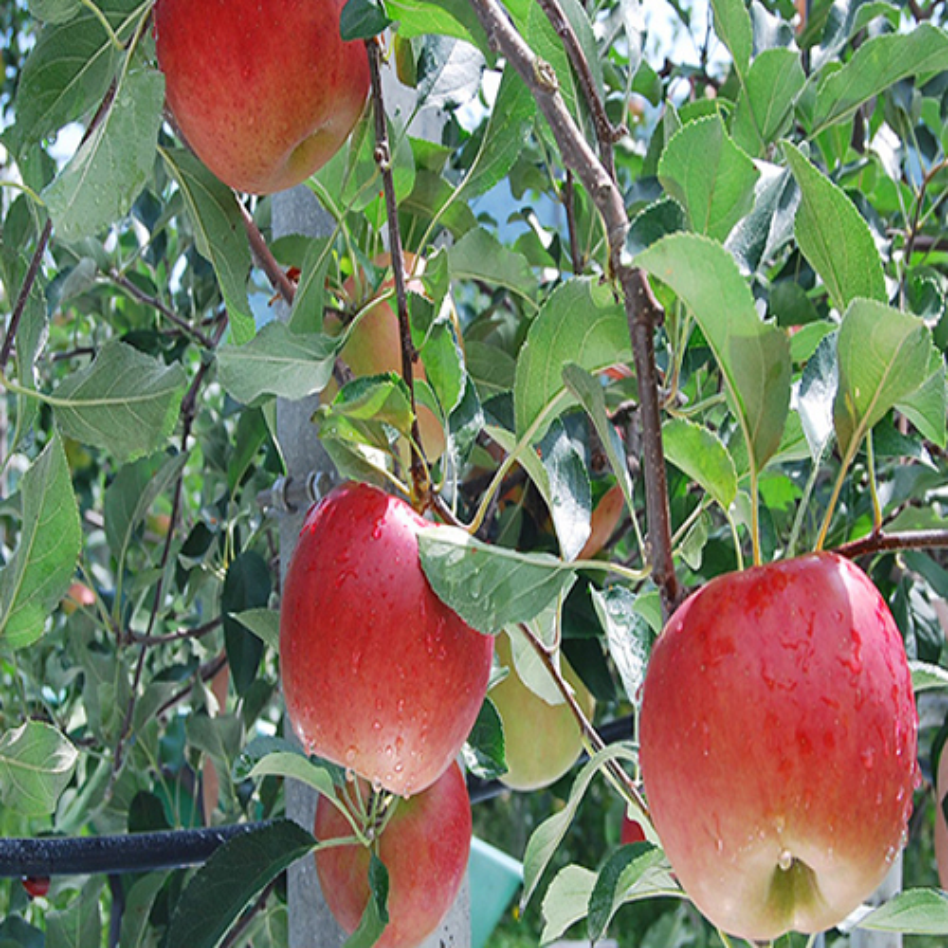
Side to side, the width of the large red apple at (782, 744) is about 66 mm.
